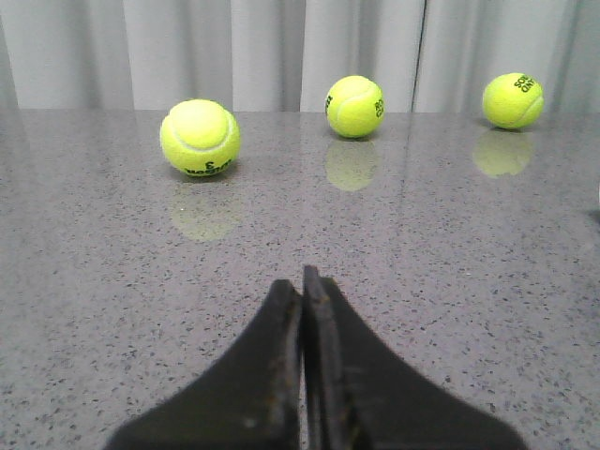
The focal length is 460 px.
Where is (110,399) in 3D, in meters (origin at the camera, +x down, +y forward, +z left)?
(0.082, 0.194, 0.080)

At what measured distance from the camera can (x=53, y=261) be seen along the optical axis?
0.296m

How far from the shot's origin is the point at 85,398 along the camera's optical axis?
0.639 ft

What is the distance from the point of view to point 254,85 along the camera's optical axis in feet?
2.083

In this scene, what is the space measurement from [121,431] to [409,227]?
0.294 metres

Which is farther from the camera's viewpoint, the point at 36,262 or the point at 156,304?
the point at 36,262

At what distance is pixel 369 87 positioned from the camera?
19.97 inches

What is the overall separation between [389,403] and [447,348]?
0.172 m

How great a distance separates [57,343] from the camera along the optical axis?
0.226m

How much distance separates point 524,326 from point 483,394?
0.183 ft

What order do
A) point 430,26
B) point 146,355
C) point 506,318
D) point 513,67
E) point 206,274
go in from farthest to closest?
point 513,67
point 430,26
point 206,274
point 506,318
point 146,355

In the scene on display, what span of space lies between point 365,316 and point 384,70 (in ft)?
1.527

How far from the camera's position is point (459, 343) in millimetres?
224

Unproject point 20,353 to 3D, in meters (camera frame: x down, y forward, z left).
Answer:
(0.071, 0.219, 0.133)

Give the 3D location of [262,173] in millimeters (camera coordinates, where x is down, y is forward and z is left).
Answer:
(-29, 436, 37)

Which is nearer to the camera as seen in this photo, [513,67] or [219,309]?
[219,309]

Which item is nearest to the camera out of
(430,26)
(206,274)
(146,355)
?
(146,355)

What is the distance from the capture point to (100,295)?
261 mm

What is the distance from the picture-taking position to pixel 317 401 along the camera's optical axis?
93mm

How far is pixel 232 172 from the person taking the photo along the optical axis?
1.445 ft

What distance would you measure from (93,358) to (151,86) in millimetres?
486

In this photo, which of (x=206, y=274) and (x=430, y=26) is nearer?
(x=206, y=274)

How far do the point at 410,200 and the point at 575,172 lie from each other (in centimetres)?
17.4
